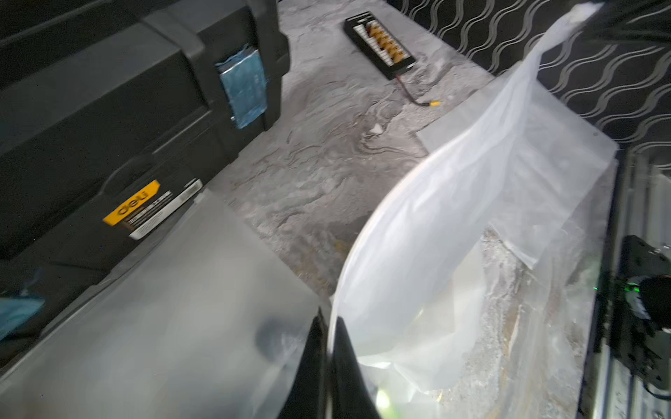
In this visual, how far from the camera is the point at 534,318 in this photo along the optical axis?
1.041 ft

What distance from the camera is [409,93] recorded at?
0.425 m

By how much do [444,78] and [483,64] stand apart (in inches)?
5.88

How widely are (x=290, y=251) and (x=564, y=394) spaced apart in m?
0.377

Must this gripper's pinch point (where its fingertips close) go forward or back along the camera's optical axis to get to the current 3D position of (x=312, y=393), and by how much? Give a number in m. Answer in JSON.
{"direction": "back", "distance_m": 0.036}

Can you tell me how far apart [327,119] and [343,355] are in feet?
1.118

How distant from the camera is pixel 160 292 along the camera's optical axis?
9.82 inches

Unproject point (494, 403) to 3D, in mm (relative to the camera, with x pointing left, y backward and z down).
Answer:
(-190, -271, 223)

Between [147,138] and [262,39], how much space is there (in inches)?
5.08

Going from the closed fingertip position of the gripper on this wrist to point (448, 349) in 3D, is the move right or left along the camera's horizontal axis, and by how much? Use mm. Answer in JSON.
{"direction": "right", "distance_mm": 141}

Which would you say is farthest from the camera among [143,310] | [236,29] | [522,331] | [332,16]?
[332,16]

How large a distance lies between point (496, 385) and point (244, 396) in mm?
287

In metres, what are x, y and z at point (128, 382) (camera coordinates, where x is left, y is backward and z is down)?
(0.190, -0.220, 0.163)

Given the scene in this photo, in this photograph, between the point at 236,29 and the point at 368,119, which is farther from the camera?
the point at 368,119

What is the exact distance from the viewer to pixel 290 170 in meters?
0.328

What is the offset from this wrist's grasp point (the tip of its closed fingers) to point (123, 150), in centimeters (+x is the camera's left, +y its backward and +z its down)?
(15.6, -8.2, -8.4)

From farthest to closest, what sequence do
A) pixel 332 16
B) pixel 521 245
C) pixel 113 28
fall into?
pixel 332 16, pixel 521 245, pixel 113 28

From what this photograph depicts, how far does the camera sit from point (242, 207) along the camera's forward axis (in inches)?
11.70

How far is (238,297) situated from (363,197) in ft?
0.648

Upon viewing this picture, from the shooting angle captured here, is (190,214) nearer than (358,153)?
Yes

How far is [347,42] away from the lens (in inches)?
17.44

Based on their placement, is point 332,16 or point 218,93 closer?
point 218,93

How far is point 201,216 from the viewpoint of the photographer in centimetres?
28.3

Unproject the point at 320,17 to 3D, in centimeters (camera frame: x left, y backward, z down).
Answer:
(1.8, -45.4, -32.8)

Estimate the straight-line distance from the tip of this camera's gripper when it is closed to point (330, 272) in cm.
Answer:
19.8

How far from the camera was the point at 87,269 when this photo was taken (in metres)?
0.219

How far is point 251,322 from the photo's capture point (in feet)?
0.838
